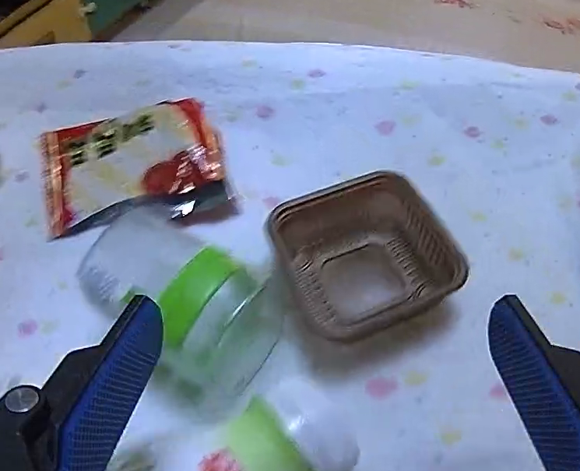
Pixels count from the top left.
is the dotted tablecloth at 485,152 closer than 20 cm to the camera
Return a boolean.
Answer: false
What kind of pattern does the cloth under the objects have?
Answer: It is pale with small scattered spots in colours such as pink and yellow-green.
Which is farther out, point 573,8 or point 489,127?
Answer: Point 573,8 is further.
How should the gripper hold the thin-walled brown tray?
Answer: Gently, so it doesn't crumple.
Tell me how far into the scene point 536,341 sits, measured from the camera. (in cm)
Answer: 8.9 cm from the camera.
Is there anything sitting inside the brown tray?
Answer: No, it's empty.
